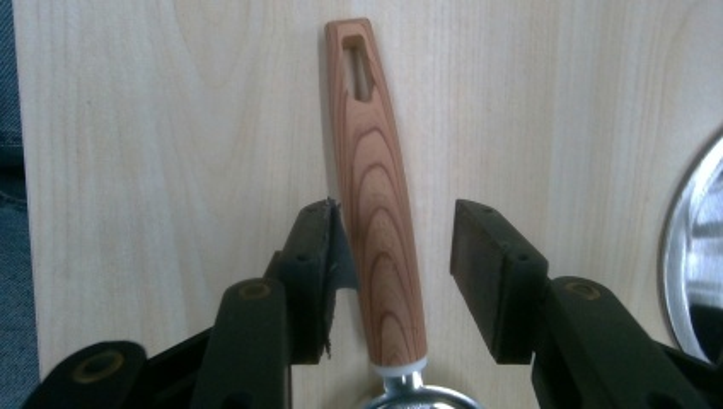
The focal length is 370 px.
Kindly provide the distance between the wooden handle at <375, 196> and the spot at pixel <133, 166>. No need to be exact. Reply in plain English.
Answer: Straight-line distance, the wooden handle at <375, 196> to the spot at pixel <133, 166>: 9 cm.
From the camera, how far is the spot at pixel <543, 353>? No need to be exact. Answer in a sentence.
Answer: From the viewpoint of this photo, the spot at pixel <543, 353> is 7 cm away.
Give the depth of the spot at pixel <41, 305> relative to the camera. No need to be exact. Answer in a sentence.
Answer: The spot at pixel <41, 305> appears at a camera distance of 13 cm.
Say the depth of the wooden handle at <375, 196>. No need to be exact. Answer in a sentence.
Answer: The wooden handle at <375, 196> has a depth from the camera of 12 cm.
